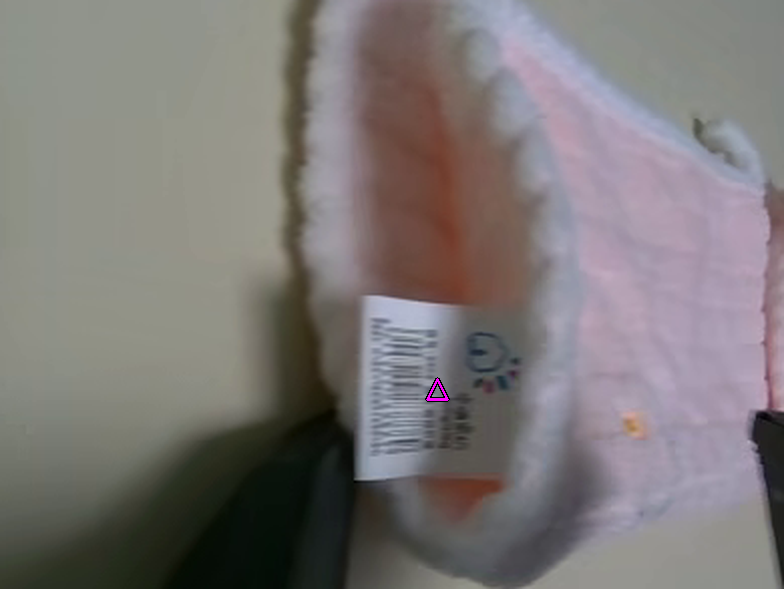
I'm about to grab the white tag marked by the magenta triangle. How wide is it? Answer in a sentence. The span of the white tag marked by the magenta triangle from edge to edge is 2.5 centimeters.
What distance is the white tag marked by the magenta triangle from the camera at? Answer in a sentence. The estimated depth of the white tag marked by the magenta triangle from the camera is 12.3 centimeters.
